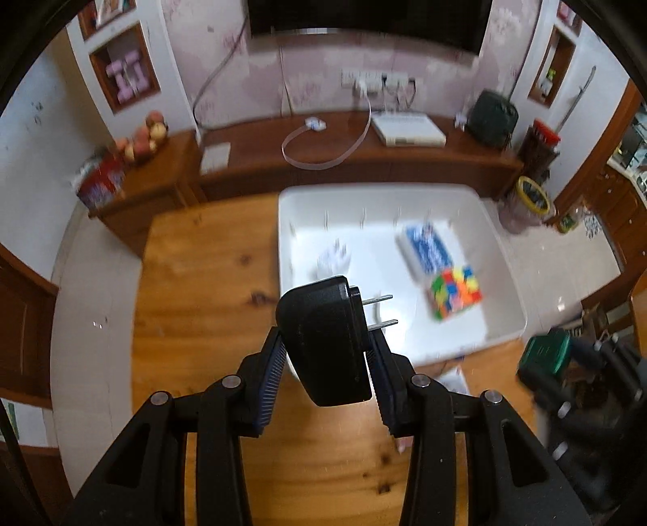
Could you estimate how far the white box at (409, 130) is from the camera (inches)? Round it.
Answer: Around 37 inches.
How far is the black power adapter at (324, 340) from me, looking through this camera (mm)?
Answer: I'd say 113 millimetres.
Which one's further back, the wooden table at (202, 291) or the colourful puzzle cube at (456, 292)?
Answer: The wooden table is the more distant one.
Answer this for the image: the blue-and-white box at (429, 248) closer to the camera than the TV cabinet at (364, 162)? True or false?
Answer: true
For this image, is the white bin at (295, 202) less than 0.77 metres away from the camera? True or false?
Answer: true
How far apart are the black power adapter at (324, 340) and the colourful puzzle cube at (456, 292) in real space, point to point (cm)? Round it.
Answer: That's roughly 25 centimetres.
